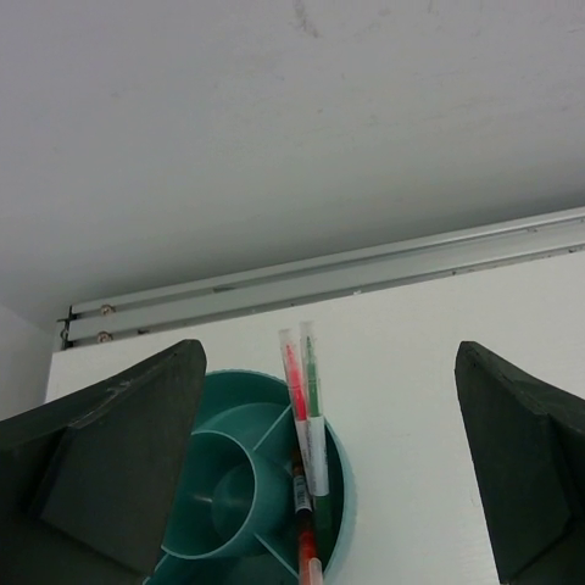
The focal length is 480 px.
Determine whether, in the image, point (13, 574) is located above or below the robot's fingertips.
Point (13, 574) appears below the robot's fingertips in the image.
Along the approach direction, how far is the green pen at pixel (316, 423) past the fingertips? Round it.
Around 3 centimeters to go.
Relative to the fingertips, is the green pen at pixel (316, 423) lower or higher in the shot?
In the shot, the green pen at pixel (316, 423) appears lower than the fingertips.
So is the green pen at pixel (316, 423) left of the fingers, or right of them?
The green pen at pixel (316, 423)? left.
